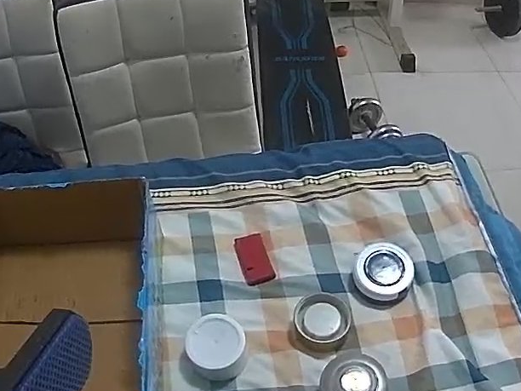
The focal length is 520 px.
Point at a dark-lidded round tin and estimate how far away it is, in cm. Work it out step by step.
Location: (384, 272)
Edge pixels: (352, 273), (414, 273)
Span in pixels = 414 − 352 = 62 px
Real span ≈ 7.7 cm
Distance from the camera = focal length × real span ÷ span in pixels = 520 × 7.7 ÷ 62 = 64.6 cm
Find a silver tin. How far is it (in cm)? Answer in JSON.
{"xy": [352, 388], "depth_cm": 51.2}
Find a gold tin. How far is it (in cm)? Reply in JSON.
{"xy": [322, 320], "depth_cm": 59.0}
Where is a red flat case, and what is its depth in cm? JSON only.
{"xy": [254, 259], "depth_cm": 66.2}
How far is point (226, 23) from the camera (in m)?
1.053
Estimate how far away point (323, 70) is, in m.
1.989
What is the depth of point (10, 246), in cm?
64.4
